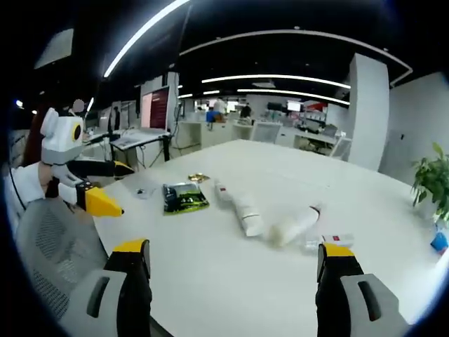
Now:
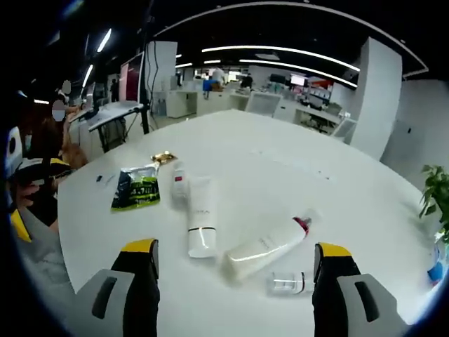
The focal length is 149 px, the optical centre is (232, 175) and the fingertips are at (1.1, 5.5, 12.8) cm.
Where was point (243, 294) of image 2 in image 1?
[285, 254]
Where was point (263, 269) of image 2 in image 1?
[295, 238]
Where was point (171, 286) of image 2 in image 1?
[236, 256]
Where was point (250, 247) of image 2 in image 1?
[288, 221]
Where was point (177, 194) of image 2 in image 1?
[226, 199]
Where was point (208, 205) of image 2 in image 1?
[251, 203]
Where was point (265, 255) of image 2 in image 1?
[297, 228]
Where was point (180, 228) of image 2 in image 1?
[231, 221]
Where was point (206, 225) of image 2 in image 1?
[254, 213]
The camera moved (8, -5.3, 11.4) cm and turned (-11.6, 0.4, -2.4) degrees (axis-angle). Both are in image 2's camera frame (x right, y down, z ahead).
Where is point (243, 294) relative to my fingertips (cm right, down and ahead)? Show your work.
In image 1: (285, 254)
Lens distortion: too large to triangulate
Estimated depth ~ 14.7 cm
Right of the camera ~ 1.4 cm
Down from the camera ~ 15.5 cm
Offset = (right, down, depth) - fingertips = (1.4, 15.5, 14.7) - (1.1, 5.5, 12.8) = (0.3, 10.0, 1.9) cm
Between the fingers? no
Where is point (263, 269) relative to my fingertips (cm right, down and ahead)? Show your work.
In image 1: (295, 238)
Lens distortion: noticeable, but triangulation still works here
Corrected for the turn = (295, 238) rotated by (11.6, -0.4, 2.4) degrees = (288, 207)
Shift in y = 207 - 269 = -62 px
Pixels from centre = 207 - 175 = 32 px
Depth = (focal length * move down - pixels from centre * move ahead) / shift = (149 * (-5.3) - 32 * 11.4) / (-62) = (-789.7 - 364.8) / (-62) = -1154.5 / (-62) = 18.6 cm
Right of the camera ~ 4.5 cm
Down from the camera ~ 13.9 cm
Offset = (right, down, depth) - fingertips = (4.5, 13.9, 18.6) - (1.1, 5.5, 12.8) = (3.4, 8.4, 5.8) cm
Between the fingers? no
